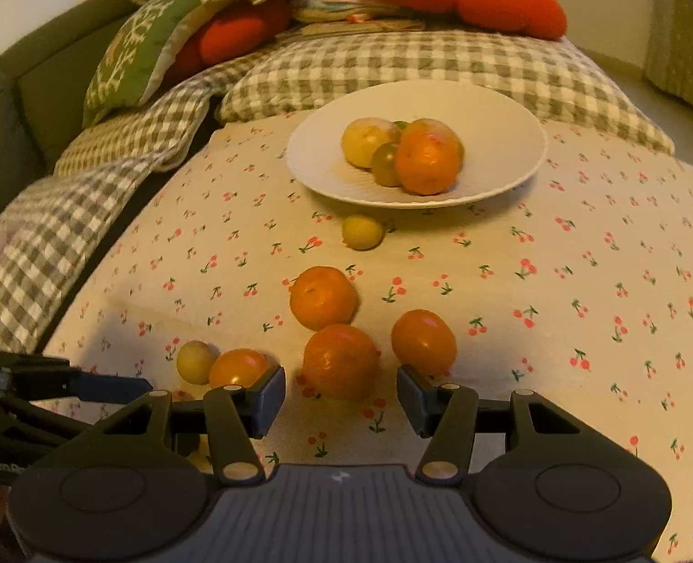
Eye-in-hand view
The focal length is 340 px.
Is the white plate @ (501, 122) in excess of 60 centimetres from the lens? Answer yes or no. No
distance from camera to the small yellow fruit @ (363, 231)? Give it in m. Around 0.223 metres.
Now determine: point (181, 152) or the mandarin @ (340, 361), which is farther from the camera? Point (181, 152) is the farther one.
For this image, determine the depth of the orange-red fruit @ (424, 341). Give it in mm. Estimated at 158 millimetres.
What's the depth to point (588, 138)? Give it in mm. 268 millimetres, roughly.
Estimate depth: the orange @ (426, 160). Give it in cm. I'd estimate 19.0 centimetres.
